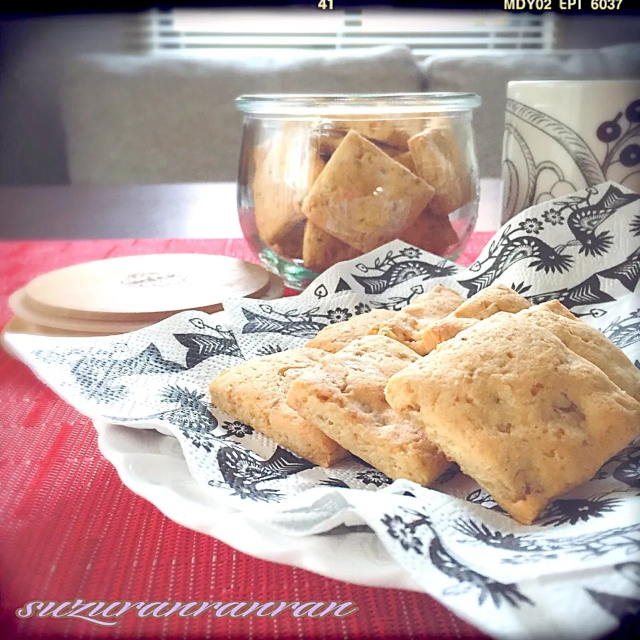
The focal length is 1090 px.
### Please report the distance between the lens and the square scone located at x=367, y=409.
About 14.2 inches

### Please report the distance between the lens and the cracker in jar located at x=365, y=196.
About 18.9 inches

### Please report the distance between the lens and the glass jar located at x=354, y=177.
About 18.8 inches

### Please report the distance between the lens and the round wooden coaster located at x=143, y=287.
About 19.5 inches

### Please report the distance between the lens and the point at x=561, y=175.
About 20.6 inches

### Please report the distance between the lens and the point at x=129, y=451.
About 13.7 inches

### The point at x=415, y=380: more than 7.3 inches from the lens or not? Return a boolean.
True

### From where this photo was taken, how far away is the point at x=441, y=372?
About 13.6 inches

